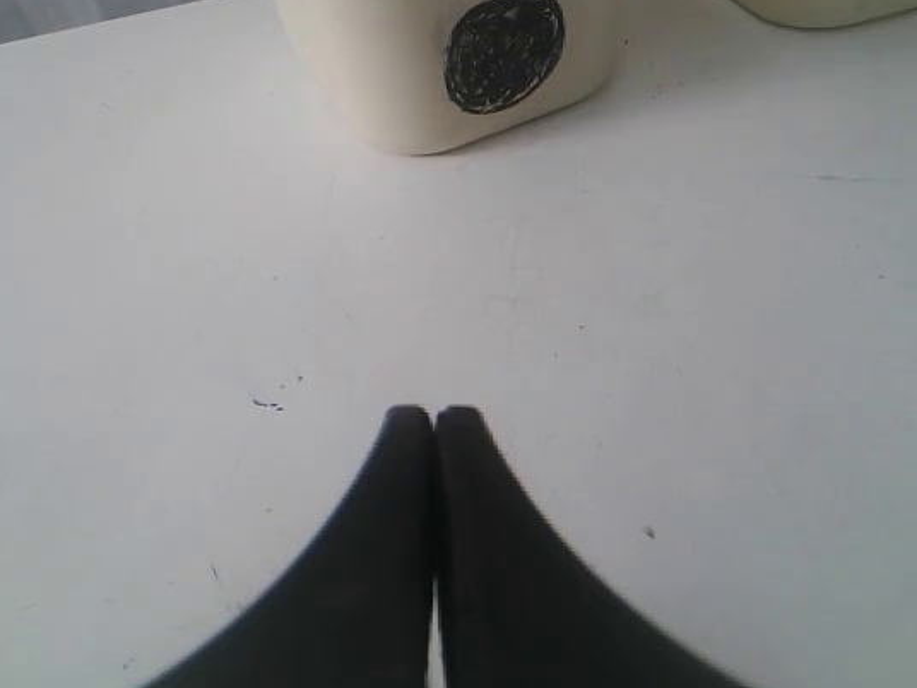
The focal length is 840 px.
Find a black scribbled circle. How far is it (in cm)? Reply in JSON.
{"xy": [505, 45], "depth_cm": 41.9}
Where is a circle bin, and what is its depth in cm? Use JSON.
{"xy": [442, 48], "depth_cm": 40.7}
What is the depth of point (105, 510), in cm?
30.2
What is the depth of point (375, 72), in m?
0.418
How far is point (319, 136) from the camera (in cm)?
49.1
